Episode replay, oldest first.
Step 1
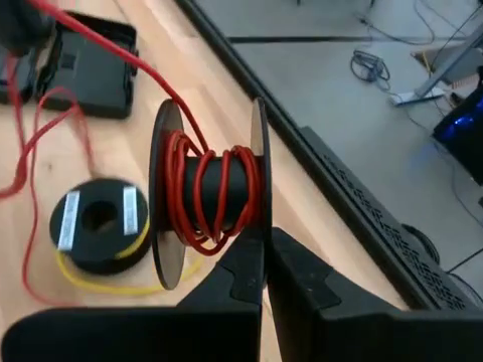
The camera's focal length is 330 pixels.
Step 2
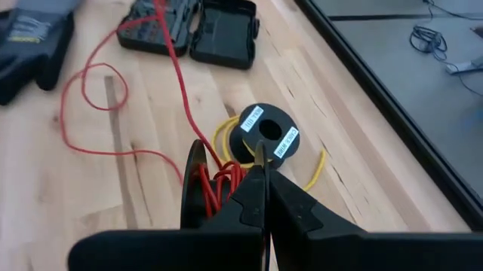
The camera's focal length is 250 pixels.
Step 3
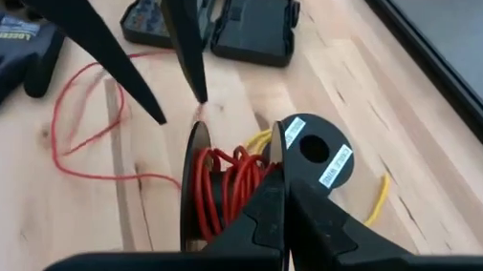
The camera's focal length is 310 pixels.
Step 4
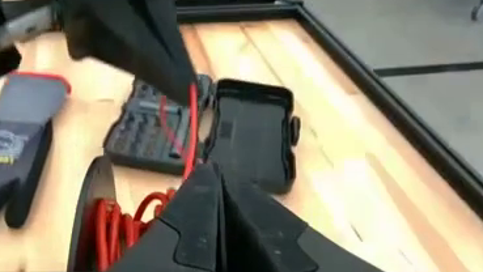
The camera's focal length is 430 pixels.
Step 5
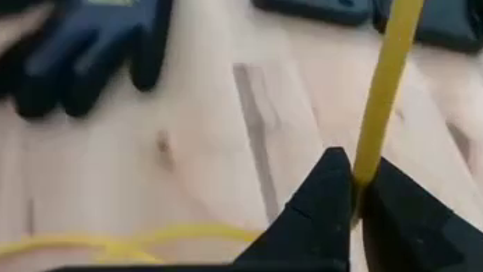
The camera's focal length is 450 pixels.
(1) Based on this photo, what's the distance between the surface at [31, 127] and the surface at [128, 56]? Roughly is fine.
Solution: 7 centimeters
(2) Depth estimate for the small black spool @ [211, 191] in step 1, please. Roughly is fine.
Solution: 11 centimeters
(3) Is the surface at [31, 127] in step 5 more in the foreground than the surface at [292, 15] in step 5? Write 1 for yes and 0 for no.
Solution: 1
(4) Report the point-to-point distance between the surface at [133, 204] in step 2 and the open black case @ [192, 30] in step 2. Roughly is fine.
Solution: 27 centimeters
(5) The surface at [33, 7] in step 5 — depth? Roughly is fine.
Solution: 33 centimeters
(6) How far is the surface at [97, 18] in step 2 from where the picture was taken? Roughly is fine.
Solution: 35 centimeters
